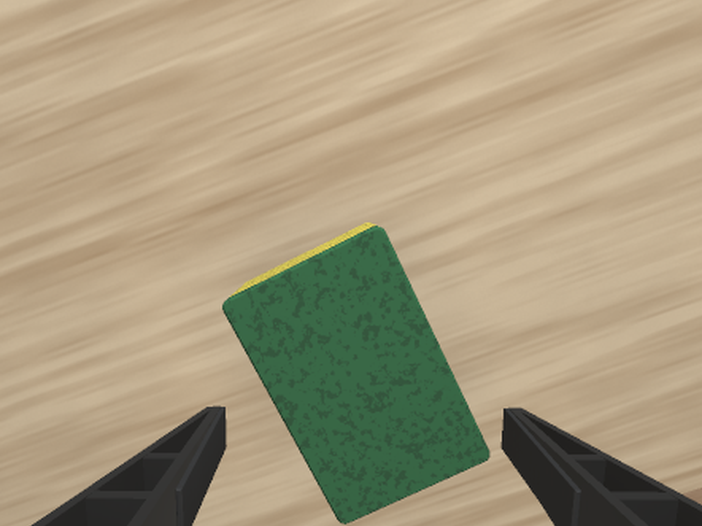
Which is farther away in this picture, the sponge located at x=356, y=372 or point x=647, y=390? point x=647, y=390
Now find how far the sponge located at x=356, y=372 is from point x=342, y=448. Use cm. 2.9
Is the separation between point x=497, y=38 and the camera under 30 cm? Yes
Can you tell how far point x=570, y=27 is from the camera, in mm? 177
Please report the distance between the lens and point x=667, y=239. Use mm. 190
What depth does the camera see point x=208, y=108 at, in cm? 17.5
